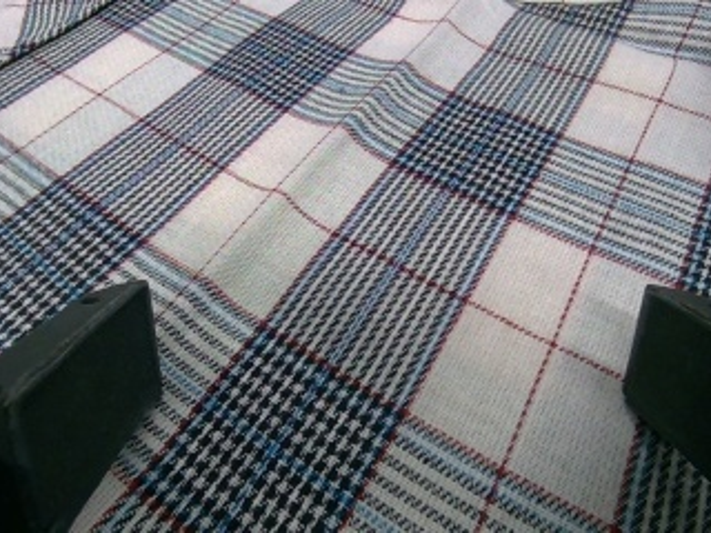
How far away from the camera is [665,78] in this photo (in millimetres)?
149

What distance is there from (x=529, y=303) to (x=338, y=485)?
0.055 meters

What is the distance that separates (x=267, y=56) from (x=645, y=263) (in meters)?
0.125

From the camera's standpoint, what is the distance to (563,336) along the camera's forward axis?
101mm

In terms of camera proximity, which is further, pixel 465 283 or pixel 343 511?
pixel 465 283

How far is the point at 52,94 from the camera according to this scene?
0.143 meters

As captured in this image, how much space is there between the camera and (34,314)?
0.334ft

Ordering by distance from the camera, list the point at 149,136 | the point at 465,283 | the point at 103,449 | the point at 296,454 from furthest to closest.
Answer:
the point at 149,136
the point at 465,283
the point at 296,454
the point at 103,449

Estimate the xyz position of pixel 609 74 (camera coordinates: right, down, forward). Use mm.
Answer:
(79, -60, 150)

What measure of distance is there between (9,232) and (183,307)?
0.051 m

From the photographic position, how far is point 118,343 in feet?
0.232

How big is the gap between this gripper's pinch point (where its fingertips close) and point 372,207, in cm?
2.2

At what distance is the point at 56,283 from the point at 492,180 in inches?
4.22

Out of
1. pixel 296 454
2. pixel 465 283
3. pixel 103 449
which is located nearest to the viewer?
pixel 103 449

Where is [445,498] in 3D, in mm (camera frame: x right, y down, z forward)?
(16, 40, 83)

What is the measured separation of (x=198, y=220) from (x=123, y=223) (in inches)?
0.73

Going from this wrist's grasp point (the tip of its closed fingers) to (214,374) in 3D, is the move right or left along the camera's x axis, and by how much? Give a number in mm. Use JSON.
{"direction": "left", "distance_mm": 35}

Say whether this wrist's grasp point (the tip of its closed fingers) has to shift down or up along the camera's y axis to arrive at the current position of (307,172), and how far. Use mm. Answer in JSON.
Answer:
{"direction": "up", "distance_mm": 31}

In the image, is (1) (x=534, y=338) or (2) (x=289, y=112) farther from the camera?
(2) (x=289, y=112)

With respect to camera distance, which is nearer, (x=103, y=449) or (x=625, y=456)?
(x=103, y=449)

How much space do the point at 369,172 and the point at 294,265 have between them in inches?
1.36

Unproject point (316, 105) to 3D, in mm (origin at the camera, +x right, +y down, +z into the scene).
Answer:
(-11, -47, 142)

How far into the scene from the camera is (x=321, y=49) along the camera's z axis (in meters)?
0.158

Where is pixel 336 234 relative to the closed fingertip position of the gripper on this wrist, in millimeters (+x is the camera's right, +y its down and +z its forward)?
(-11, -14, 2)

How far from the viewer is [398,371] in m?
0.096

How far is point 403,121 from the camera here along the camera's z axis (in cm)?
13.8

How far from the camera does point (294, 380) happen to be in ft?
0.311
